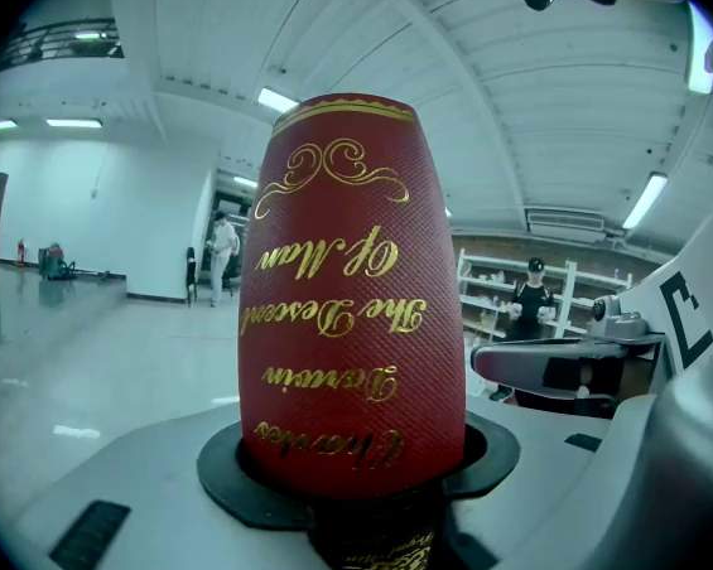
Along the camera's viewing axis, the surface at x=370, y=386 is 2.7 inches out.
The distance of the surface at x=333, y=389 from the surface at x=375, y=425 is about 0.9 inches.
The surface at x=205, y=375 is at a depth of 47.2 inches.
The surface at x=333, y=389 sits 2.7 inches from the camera.
The direct distance between the surface at x=265, y=215 and the surface at x=229, y=371 works out to 71.0 inches.
Of the surface at x=229, y=371 and the surface at x=375, y=425, nearest the camera position is the surface at x=375, y=425.
Of the surface at x=265, y=215 and the surface at x=321, y=341, the one in front from the camera's view is the surface at x=321, y=341.
